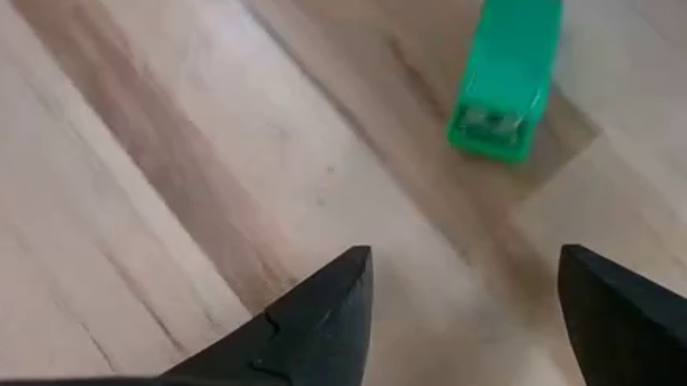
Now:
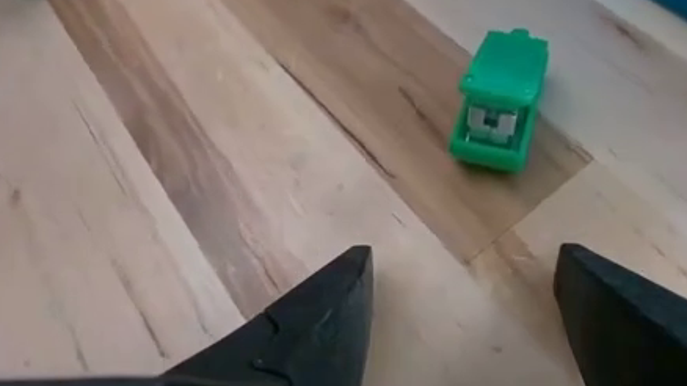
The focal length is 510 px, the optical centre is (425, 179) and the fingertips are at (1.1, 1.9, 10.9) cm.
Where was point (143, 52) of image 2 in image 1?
out of view
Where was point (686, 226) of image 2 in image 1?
out of view
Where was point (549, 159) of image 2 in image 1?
[552, 133]
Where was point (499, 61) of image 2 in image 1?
[504, 45]
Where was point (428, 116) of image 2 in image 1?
[422, 76]
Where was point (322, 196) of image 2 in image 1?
[312, 181]
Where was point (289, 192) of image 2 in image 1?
[277, 176]
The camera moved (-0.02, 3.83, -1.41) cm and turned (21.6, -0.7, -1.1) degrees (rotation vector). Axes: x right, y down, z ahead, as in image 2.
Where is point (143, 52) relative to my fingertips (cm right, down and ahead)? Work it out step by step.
Match in image 1: out of view, so can't triangulate
Estimated depth ≈ 14.9 cm
Right of the camera = (x - centre x) · depth / focal length = (143 - 425) · 14.9 / 510 = -8.2 cm
Down from the camera = (y - centre y) · depth / focal length = (52 - 179) · 14.9 / 510 = -3.7 cm
From the fingertips = (right, down, depth) - fingertips = (-8.2, -3.7, 14.9) - (1.1, 1.9, 10.9) = (-9.3, -5.6, 4.0) cm
If I closed now, would that point be between the fingertips? no
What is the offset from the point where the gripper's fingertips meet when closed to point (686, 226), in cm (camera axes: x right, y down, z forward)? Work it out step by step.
Match in image 1: out of view, so can't triangulate
Estimated depth ≈ 11.5 cm
Right of the camera = (x - centre x) · depth / focal length = (686 - 425) · 11.5 / 510 = 5.9 cm
Down from the camera = (y - centre y) · depth / focal length = (226 - 179) · 11.5 / 510 = 1.1 cm
From the fingertips = (right, down, depth) - fingertips = (5.9, 1.1, 11.5) - (1.1, 1.9, 10.9) = (4.8, -0.8, 0.6) cm
If I closed now, would that point be between the fingertips? maybe
